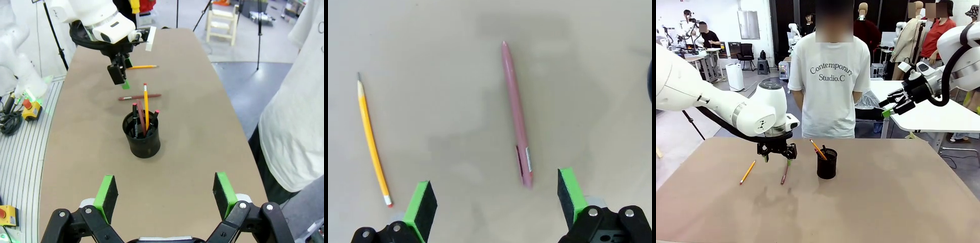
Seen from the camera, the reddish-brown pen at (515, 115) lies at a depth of 206 mm.
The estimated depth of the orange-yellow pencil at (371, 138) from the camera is 227 mm.
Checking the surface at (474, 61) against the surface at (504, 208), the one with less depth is the surface at (474, 61).
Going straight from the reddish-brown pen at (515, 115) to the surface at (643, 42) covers 148 mm.
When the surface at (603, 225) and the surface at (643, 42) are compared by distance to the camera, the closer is the surface at (603, 225).
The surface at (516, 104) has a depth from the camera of 203 mm.
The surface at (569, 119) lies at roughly 205 mm from the camera.
